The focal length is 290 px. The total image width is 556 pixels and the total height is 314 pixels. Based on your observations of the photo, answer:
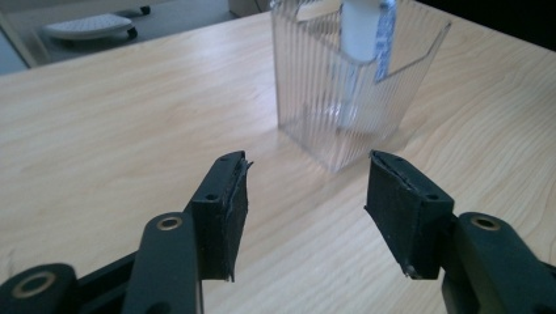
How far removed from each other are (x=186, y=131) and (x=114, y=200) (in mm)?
90

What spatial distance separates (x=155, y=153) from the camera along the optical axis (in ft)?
0.848

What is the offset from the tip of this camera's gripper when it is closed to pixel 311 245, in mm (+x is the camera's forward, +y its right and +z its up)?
(90, 14, -61)

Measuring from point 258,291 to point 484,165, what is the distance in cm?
22.7

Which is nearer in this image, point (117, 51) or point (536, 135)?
point (536, 135)

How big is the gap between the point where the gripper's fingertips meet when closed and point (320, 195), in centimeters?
12.5

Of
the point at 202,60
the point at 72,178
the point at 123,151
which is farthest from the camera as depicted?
the point at 202,60

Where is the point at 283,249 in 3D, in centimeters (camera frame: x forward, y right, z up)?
(20.0, 0.4, -6.5)

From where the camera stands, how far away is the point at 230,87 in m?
0.331

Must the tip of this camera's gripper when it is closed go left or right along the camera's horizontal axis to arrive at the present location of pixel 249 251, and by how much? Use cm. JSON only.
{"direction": "left", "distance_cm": 3.0}

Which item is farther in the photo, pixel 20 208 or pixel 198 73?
pixel 198 73

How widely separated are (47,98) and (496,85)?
0.522 m

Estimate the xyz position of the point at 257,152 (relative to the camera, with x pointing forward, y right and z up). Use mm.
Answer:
(262, -19, 4)

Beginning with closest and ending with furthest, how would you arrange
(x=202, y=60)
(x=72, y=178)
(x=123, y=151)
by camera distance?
(x=72, y=178), (x=123, y=151), (x=202, y=60)

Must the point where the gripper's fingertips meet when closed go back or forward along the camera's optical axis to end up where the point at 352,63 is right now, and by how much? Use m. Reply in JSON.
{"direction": "forward", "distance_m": 0.064}

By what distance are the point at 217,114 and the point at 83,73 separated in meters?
0.190

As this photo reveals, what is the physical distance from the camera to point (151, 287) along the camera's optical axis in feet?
0.166

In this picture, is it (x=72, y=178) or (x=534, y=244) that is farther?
(x=72, y=178)

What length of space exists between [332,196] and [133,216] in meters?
0.155

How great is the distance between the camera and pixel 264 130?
283 mm

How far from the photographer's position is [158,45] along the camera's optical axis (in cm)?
39.7

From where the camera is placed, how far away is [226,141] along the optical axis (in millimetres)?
270

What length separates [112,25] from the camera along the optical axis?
5.202ft

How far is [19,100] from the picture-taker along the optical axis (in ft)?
1.011

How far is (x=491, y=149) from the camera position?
27.0 centimetres

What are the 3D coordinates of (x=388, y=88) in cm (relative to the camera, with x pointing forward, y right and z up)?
(21.6, 8.4, 5.3)

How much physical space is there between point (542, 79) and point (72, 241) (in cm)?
52.8
